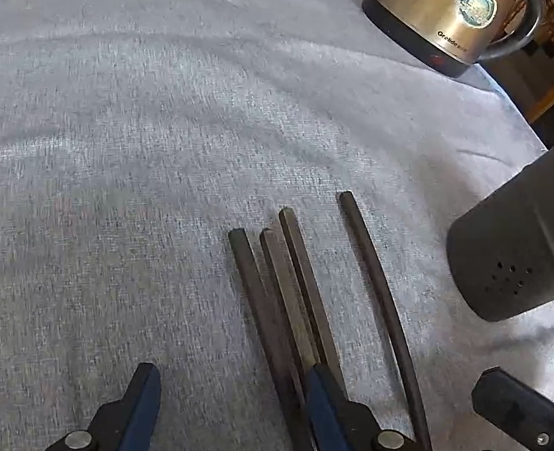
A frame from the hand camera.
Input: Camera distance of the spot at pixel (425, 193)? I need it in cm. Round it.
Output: It's 23 centimeters away.
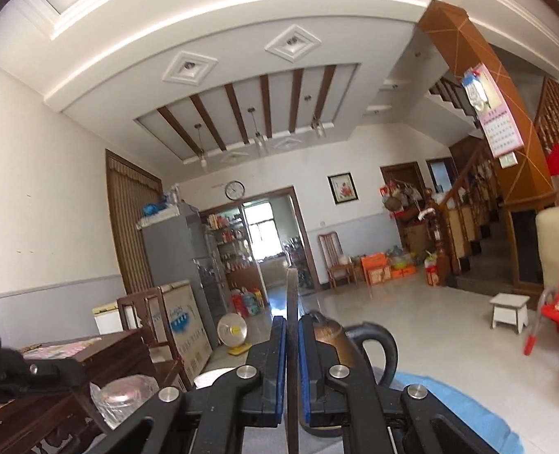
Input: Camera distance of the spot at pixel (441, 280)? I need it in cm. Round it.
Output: It's 263 centimeters away.
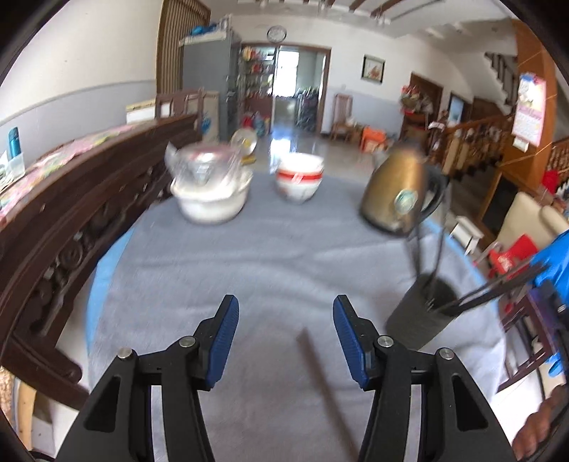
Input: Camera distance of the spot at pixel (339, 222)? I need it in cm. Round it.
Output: It's 50 centimeters away.
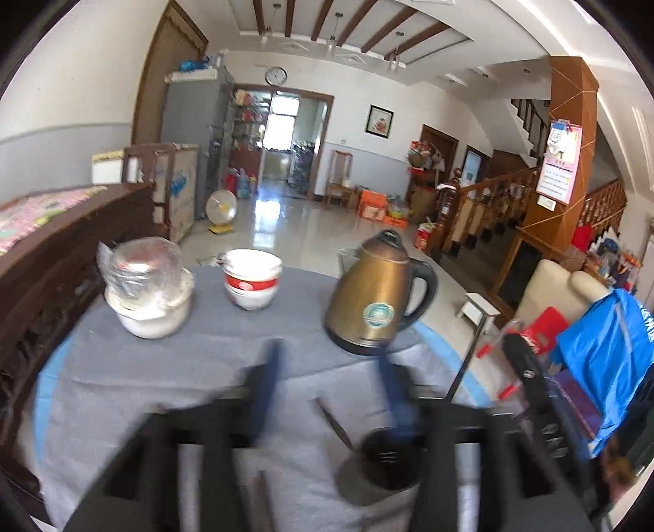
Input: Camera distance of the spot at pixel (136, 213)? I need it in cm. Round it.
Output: It's 59 centimeters away.
